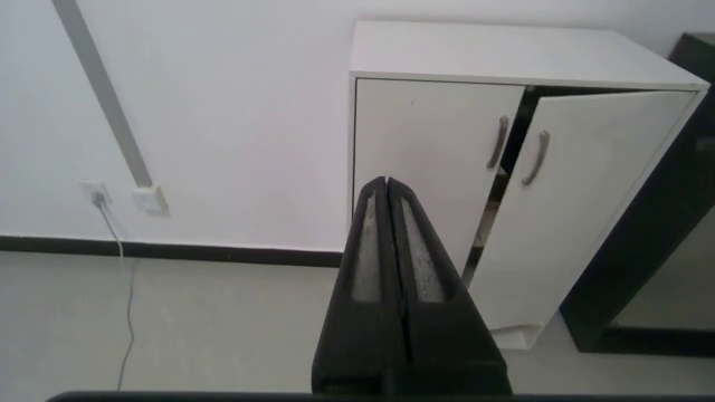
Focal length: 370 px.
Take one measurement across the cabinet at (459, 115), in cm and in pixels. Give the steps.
Real size ≈ 53.4 cm
Edges: (354, 43), (615, 222)
Apparent size = √((615 − 354)² + (222 − 43)²) = 316 px
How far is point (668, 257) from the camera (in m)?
0.689
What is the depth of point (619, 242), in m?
0.807
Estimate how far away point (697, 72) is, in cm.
64.1
